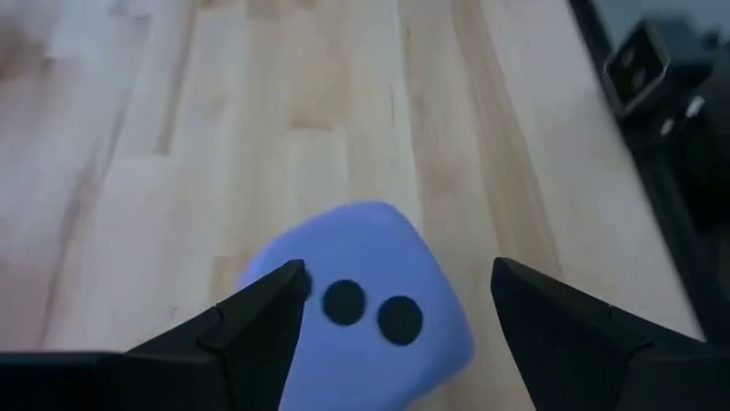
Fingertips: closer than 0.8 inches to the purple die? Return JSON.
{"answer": false}
